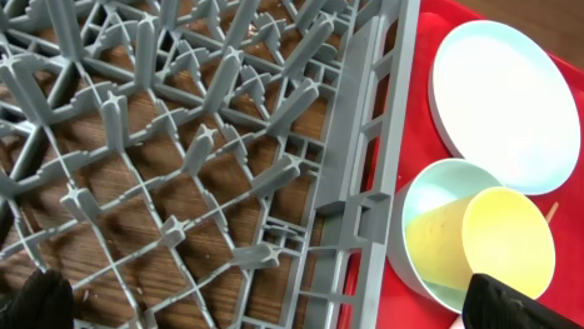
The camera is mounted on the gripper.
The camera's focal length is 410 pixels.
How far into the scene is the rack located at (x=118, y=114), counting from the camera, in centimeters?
21.0
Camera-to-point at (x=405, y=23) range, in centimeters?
28.3
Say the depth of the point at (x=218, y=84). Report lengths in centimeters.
26.7
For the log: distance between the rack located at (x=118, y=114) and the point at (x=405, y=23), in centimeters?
19.9
